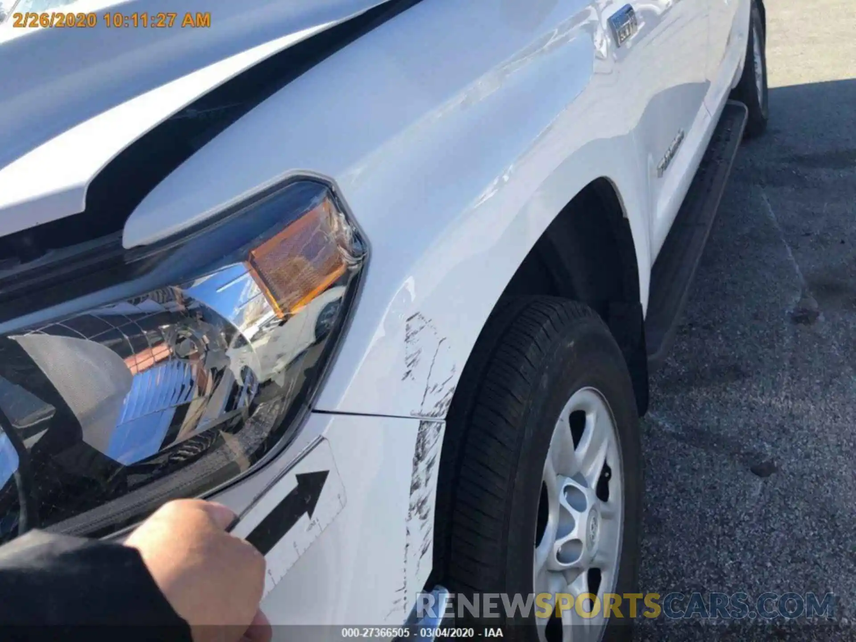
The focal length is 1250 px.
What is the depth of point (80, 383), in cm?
125.1
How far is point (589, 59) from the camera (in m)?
1.786
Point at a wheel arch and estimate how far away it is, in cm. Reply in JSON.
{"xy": [576, 276], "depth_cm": 194.9}
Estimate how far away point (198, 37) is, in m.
1.483
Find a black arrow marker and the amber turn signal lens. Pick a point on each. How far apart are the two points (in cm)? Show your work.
Black arrow marker: at (289, 511), depth ≈ 127.4 cm
Amber turn signal lens: at (302, 258), depth ≈ 132.5 cm
Gap in the image plane ≈ 26.0 cm
Depth gap = 132.5 - 127.4 = 5.1 cm
Distance = √(gap in the image plane² + depth gap²) = √(26.0² + 5.1²) = 26.5 cm
